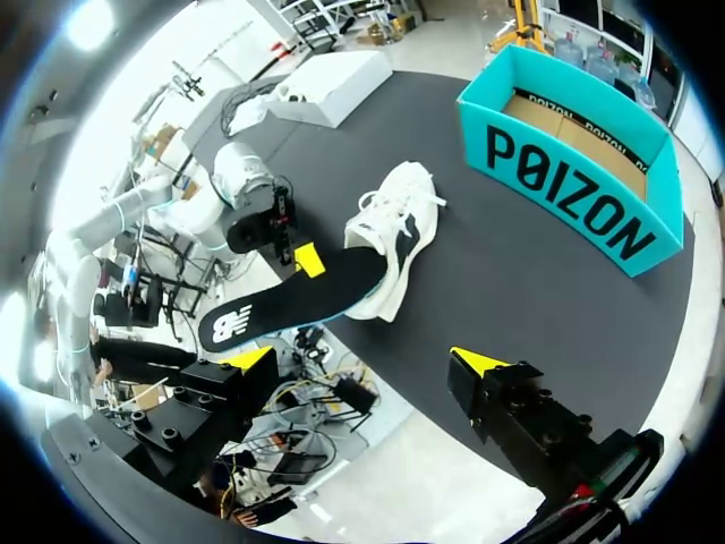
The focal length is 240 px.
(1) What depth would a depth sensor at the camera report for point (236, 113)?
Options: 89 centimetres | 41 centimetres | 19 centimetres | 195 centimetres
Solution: 89 centimetres
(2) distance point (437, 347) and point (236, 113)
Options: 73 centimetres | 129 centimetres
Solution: 129 centimetres
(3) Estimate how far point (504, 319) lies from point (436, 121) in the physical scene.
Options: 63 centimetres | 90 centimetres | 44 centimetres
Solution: 44 centimetres
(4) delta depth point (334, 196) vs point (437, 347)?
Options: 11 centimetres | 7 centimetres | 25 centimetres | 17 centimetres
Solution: 17 centimetres
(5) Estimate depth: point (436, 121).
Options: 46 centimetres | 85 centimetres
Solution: 46 centimetres
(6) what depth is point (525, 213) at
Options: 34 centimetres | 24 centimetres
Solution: 34 centimetres
